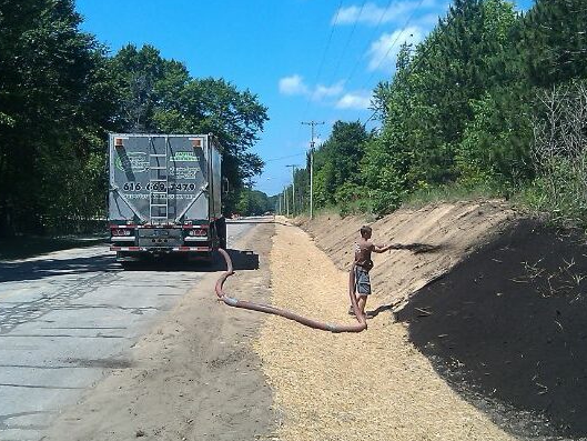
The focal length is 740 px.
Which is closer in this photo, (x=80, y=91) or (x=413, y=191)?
(x=413, y=191)

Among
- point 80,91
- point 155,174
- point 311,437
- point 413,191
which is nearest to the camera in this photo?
point 311,437

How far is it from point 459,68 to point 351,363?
21913mm

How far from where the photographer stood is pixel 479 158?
70.5 ft

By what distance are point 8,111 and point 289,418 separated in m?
26.8

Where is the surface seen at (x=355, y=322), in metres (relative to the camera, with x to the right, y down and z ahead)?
(1.05, 1.73, 12.42)

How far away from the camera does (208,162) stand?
21.0 m

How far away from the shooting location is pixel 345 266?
73.2ft

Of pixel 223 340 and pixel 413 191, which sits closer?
pixel 223 340

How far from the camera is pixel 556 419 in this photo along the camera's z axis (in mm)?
6559

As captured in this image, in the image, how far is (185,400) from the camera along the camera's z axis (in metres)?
7.44

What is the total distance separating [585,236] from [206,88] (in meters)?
72.8

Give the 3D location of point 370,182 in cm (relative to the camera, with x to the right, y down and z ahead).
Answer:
(424, -208, 4074)

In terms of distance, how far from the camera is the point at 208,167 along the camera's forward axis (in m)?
21.0

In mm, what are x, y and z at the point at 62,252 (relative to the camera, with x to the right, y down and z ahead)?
(-9460, 1328, 30676)

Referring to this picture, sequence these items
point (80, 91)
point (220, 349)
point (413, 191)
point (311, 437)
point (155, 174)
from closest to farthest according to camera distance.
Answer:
point (311, 437) < point (220, 349) < point (155, 174) < point (413, 191) < point (80, 91)

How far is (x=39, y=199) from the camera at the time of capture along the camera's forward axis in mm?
39234

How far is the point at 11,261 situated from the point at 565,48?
19037mm

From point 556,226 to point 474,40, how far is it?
850 inches

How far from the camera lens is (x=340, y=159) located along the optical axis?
70.9 metres

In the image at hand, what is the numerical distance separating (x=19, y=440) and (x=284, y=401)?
8.18ft

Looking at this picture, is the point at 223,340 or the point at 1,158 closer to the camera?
the point at 223,340

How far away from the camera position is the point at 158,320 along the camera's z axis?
40.4ft
